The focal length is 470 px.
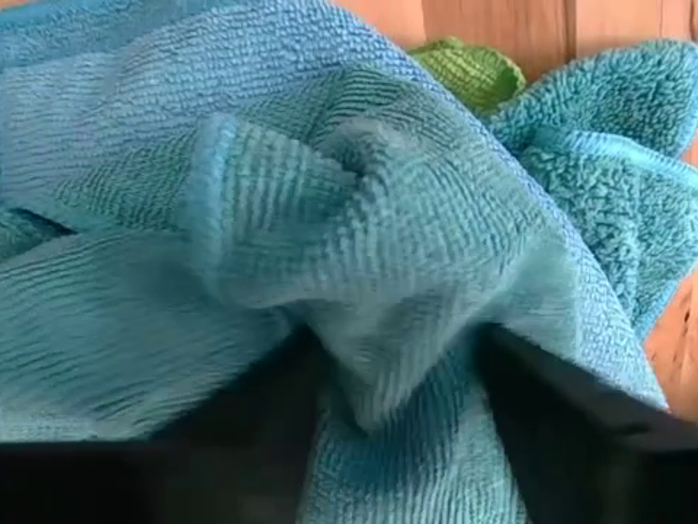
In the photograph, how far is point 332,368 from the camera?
9.3 centimetres

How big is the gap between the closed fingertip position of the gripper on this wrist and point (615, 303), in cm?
5.1

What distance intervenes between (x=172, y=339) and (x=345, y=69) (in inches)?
2.80

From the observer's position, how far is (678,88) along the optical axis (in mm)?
128

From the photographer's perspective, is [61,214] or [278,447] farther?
[61,214]

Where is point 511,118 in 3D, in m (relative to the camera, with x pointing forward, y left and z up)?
(0.127, -0.044, 0.039)

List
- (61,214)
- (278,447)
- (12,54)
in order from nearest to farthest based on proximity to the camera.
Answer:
(278,447)
(61,214)
(12,54)

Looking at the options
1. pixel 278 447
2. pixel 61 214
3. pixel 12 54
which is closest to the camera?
pixel 278 447

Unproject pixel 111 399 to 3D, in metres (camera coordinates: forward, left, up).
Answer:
(0.093, 0.046, -0.027)

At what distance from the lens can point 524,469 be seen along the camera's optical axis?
0.270 feet

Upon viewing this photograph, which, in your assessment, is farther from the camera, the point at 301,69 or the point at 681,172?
the point at 681,172

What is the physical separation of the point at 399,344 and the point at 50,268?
0.235 ft

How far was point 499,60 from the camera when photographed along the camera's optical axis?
12.9 centimetres

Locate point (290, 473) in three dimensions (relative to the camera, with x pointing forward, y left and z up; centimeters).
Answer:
(7.5, 0.9, -3.4)

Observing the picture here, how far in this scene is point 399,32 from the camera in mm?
141

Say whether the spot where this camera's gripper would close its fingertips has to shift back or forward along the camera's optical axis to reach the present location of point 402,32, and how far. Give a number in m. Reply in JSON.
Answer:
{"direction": "forward", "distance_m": 0.032}

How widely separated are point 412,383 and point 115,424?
0.191ft

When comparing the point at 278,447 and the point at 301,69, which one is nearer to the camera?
the point at 278,447

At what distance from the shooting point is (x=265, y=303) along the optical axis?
0.086 m

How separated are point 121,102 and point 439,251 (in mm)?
89

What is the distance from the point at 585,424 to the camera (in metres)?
0.063

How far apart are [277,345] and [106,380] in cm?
3.4

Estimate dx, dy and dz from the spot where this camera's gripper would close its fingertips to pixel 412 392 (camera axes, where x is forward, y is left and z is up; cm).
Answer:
(-1.6, 0.1, -0.7)

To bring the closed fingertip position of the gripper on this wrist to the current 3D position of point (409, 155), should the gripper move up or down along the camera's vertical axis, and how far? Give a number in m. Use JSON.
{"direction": "up", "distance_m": 0.038}

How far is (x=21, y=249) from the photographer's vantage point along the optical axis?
108 millimetres

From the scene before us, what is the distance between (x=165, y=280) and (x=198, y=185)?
0.024 metres

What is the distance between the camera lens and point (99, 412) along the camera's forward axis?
3.65 inches
